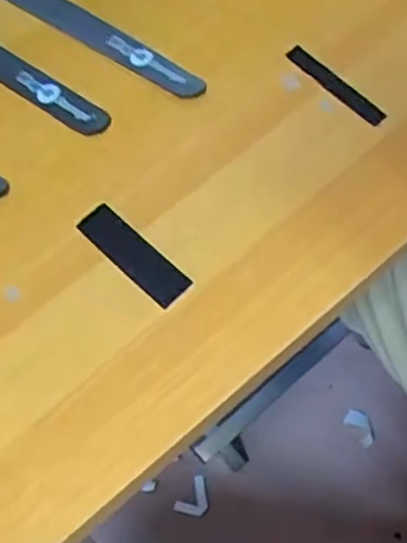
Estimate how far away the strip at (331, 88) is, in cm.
36.0
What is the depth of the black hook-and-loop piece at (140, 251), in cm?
33.0
